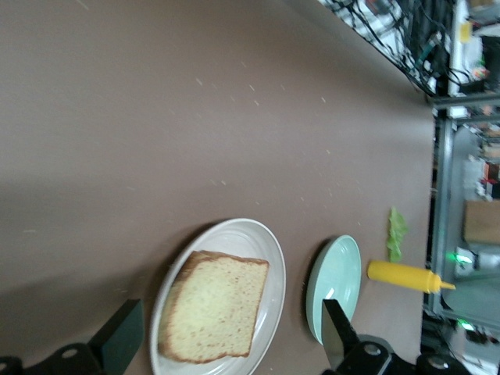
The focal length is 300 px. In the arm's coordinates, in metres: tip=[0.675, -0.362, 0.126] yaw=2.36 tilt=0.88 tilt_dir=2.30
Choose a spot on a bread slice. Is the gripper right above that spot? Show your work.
Bread slice: pixel (208, 316)
Spot straight below the gripper: (110, 253)
Gap right in the picture ≈ 0.088 m
Gap up in the picture ≈ -0.090 m
Picture right, in the arm's axes = (cos(yaw), sin(yaw)) = (cos(2.36), sin(2.36)) = (-0.710, 0.704)
Picture up, in the arm's axes = (-sin(yaw), cos(yaw)) = (-0.704, -0.710)
Move = gap right * picture right + gap up * picture up = 0.088 * (-0.710, 0.704) + (-0.090) * (-0.704, -0.710) = (0.001, 0.126) m
New position = tip + move = (0.675, -0.362) + (0.001, 0.126) = (0.676, -0.236) m
Length of the move = sqrt(0.001^2 + 0.126^2) = 0.126 m
Lined up (within 0.02 m)? 0.126 >= 0.02, so no
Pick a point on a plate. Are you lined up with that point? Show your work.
Plate: pixel (240, 237)
Spot straight below the gripper: (110, 253)
Gap right in the picture ≈ 0.148 m
Gap up in the picture ≈ -0.020 m, ignoring height (the point only appears above the landing spot because of the viewpoint)
Picture right, in the arm's axes = (cos(yaw), sin(yaw)) = (cos(2.36), sin(2.36)) = (-0.710, 0.704)
Picture up, in the arm's axes = (-sin(yaw), cos(yaw)) = (-0.704, -0.710)
Move = gap right * picture right + gap up * picture up = 0.148 * (-0.710, 0.704) + (-0.020) * (-0.704, -0.710) = (-0.091, 0.118) m
New position = tip + move = (0.675, -0.362) + (-0.091, 0.118) = (0.584, -0.244) m
Length of the move = sqrt((-0.091)^2 + 0.118^2) = 0.149 m
Lined up (within 0.02 m)? 0.149 >= 0.02, so no
